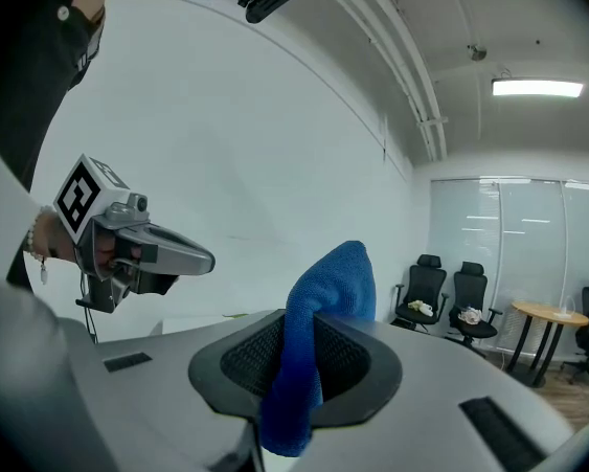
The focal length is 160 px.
Question: distance camera the spot at 278,223
Answer: 717 mm.

Question: distance camera the spot at 194,322
Answer: 498 mm.

Question: distance camera the spot at 442,238
Answer: 1796 mm.

